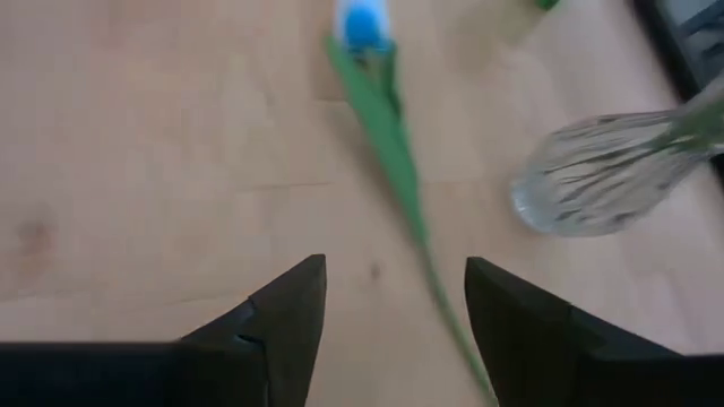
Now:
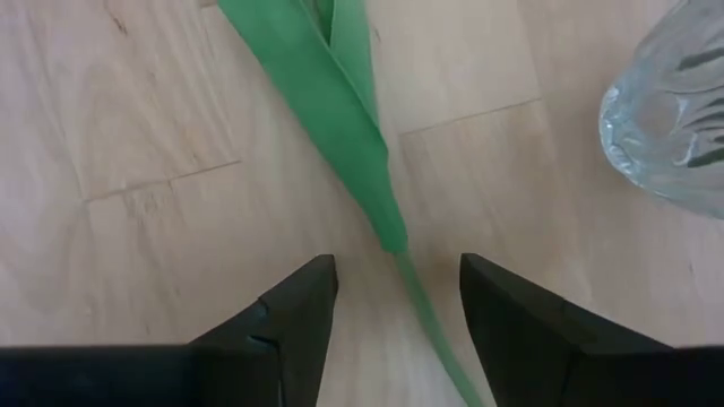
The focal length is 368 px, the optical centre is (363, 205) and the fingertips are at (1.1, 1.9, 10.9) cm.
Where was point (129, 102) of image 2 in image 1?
[271, 139]
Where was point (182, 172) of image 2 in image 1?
[296, 183]
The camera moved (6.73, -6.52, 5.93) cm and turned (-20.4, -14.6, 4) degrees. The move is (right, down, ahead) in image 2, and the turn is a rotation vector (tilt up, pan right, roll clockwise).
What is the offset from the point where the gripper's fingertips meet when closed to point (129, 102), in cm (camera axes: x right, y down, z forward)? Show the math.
Same point in image 1: (271, 139)
Lens distortion: small
Corrected for the turn = (271, 139) rotated by (20.4, 14.6, -4) degrees = (352, -3)
Parallax in x = 352 − 129 = 223 px
Pixels from centre = 352 − 363 = -11 px
Depth = (focal length × move right − pixels from centre × move ahead) / parallax = (368 × 6.73 − (-11) × 5.93) / 223 = (2476.64 − (-65.23)) / 223 = 2541.87 / 223 = 11.4 cm
Right of the camera ≈ -7.4 cm
Down from the camera ≈ -3.2 cm
Offset = (right, down, depth) − fingertips = (-7.4, -3.2, 11.4) − (1.1, 1.9, 10.9) = (-8.5, -5.1, 0.5) cm
Between the fingers? no
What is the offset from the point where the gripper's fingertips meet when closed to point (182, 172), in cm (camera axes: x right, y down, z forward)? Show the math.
Same point in image 1: (296, 183)
Lens distortion: small
Corrected for the turn = (296, 183) rotated by (20.4, 14.6, -4) degrees = (383, 45)
Parallax in x = 383 − 182 = 201 px
Pixels from centre = 383 − 363 = 20 px
Depth = (focal length × move right − pixels from centre × move ahead) / parallax = (368 × 6.73 − 20 × 5.93) / 201 = (2476.64 − 118.6) / 201 = 2358.04 / 201 = 11.7 cm
Right of the camera = (x − centre x) × depth / focal length = (182 − 363) × 11.7 / 368 = -5.8 cm
Down from the camera = (y − centre y) × depth / focal length = (172 − 205) × 11.7 / 368 = -1.0 cm
Offset = (right, down, depth) − fingertips = (-5.8, -1.0, 11.7) − (1.1, 1.9, 10.9) = (-6.9, -2.9, 0.8) cm
Between the fingers? no
